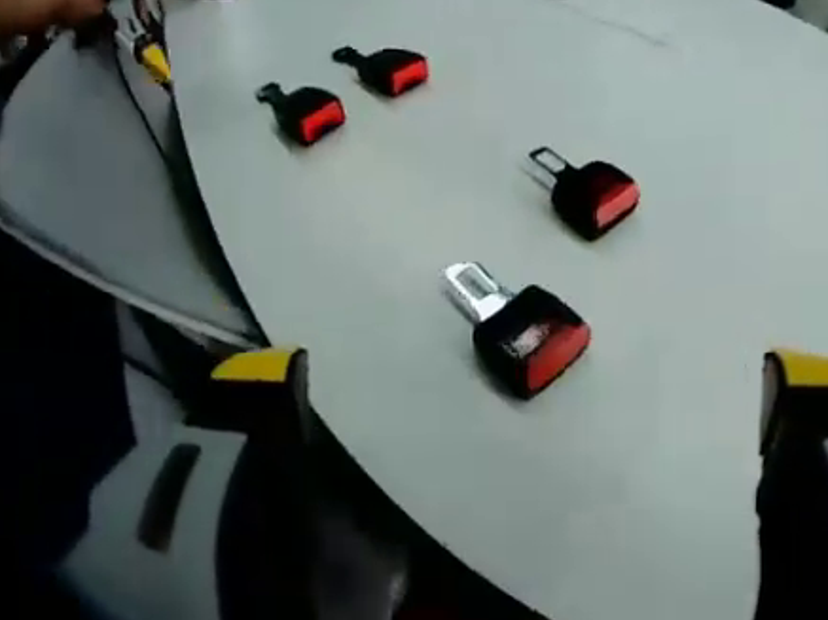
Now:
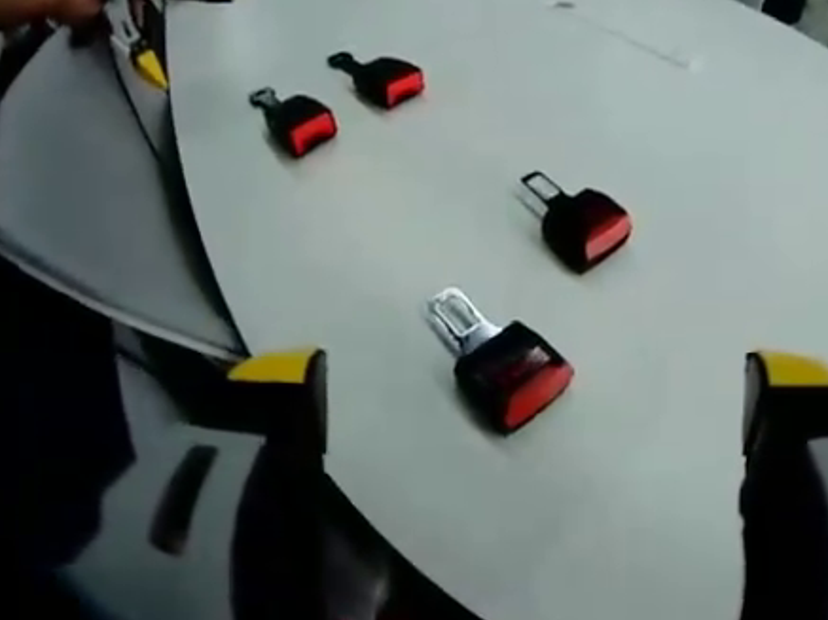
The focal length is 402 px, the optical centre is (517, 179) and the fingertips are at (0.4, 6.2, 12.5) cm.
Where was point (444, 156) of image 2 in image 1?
[451, 138]
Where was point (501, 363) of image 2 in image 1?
[518, 328]
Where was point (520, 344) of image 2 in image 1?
[536, 307]
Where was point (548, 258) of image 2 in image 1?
[558, 227]
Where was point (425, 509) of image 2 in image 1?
[447, 478]
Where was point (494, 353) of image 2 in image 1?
[511, 318]
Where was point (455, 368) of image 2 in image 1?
[473, 336]
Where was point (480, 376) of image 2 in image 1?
[498, 342]
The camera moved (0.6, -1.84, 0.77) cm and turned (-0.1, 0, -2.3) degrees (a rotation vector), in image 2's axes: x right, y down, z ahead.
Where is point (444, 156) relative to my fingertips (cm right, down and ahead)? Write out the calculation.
In image 1: (451, 138)
Lens distortion: small
With the camera's turn undone = (451, 138) rotated by (0.1, 0, 2.3) degrees = (453, 135)
Shift in y = 135 − 156 = -21 px
Pixels from centre = 135 − 179 = -44 px
Depth = (focal length × move down − pixels from centre × move ahead) / shift = (402 × (-1.84) − (-44) × 0.77) / (-21) = (-739.68 − (-33.88)) / (-21) = -705.8 / (-21) = 33.6 cm
Right of the camera = (x − centre x) × depth / focal length = (444 − 517) × 33.6 / 402 = -6.1 cm
Down from the camera = (y − centre y) × depth / focal length = (156 − 179) × 33.6 / 402 = -1.9 cm
From the fingertips = (right, down, depth) − fingertips = (-6.1, -1.9, 33.6) − (0.4, 6.2, 12.5) = (-6.5, -8.1, 21.1) cm
Is that point where the fingertips would close? no
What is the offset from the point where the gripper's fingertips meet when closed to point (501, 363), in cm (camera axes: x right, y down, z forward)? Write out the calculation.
In image 1: (518, 328)
Lens distortion: too large to triangulate
Depth by eye ≈ 18.8 cm
Right of the camera ≈ -0.9 cm
Down from the camera ≈ 9.3 cm
From the fingertips = (right, down, depth) − fingertips = (-0.9, 9.3, 18.8) − (0.4, 6.2, 12.5) = (-1.3, 3.1, 6.3) cm
Is that point where the fingertips would close? no
